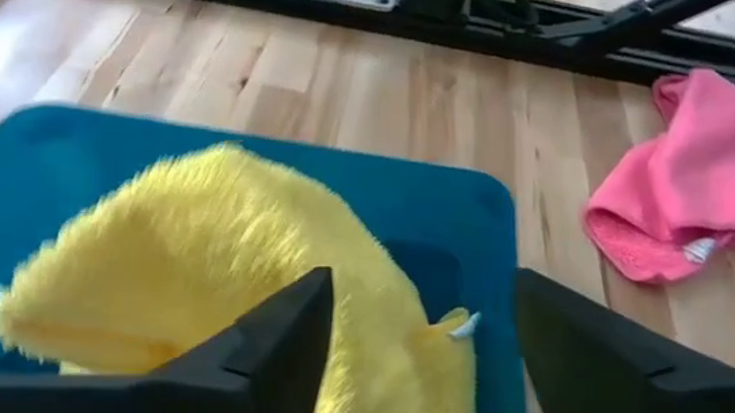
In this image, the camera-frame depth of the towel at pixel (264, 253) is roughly 5.7 inches.
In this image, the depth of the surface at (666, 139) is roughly 12.3 inches.
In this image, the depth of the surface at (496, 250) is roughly 9.2 inches.
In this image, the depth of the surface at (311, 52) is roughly 14.6 inches.
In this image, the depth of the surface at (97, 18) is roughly 14.5 inches.
